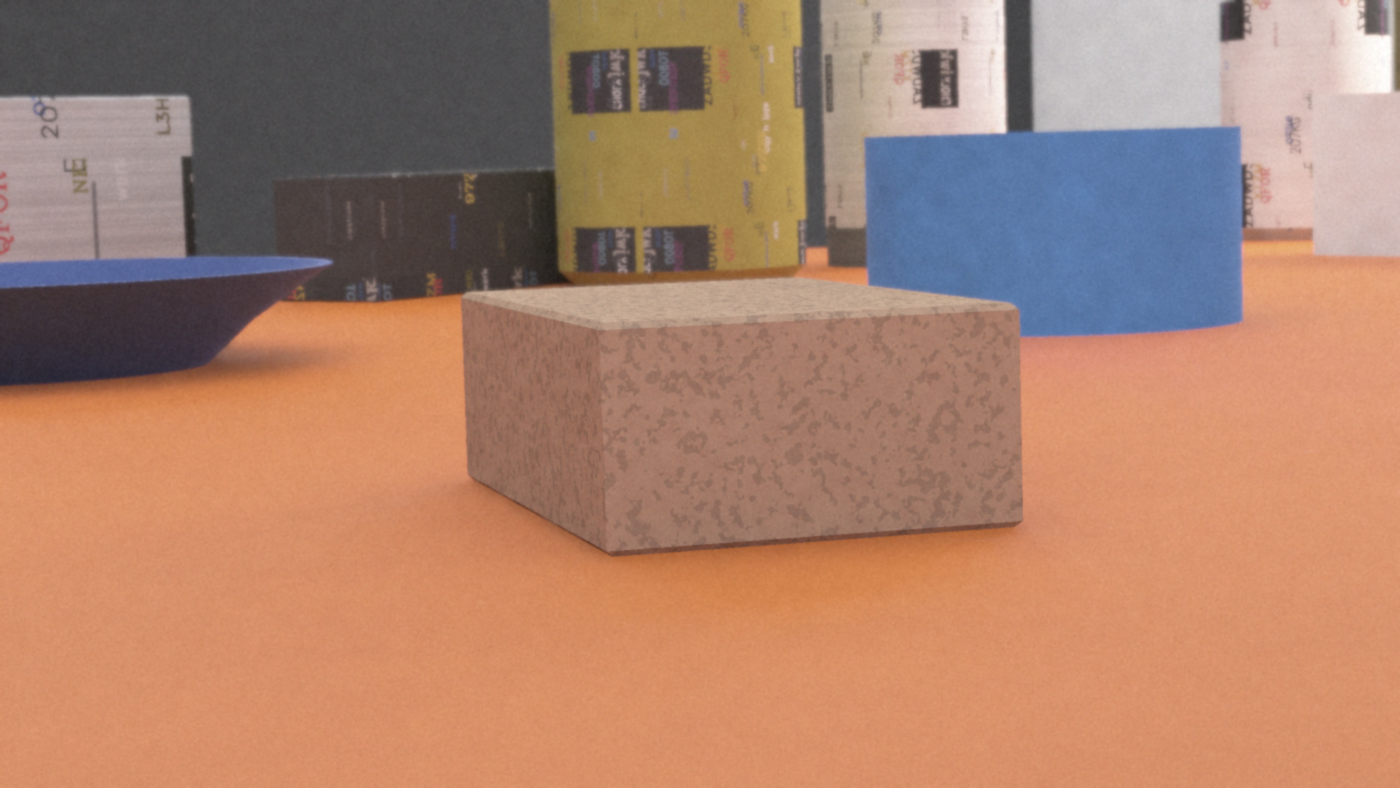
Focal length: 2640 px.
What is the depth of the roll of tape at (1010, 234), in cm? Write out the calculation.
Actual span ≈ 9.1 cm
Edge pixels: (866, 239), (1241, 228)
Span in the image = √((1241 − 866)² + (239 − 228)²) = 375 px
Distance = focal length × actual span ÷ span in the image = 2640 × 9.1 ÷ 375 = 64.1 cm
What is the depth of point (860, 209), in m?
0.981
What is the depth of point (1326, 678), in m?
0.226
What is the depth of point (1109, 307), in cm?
61.9
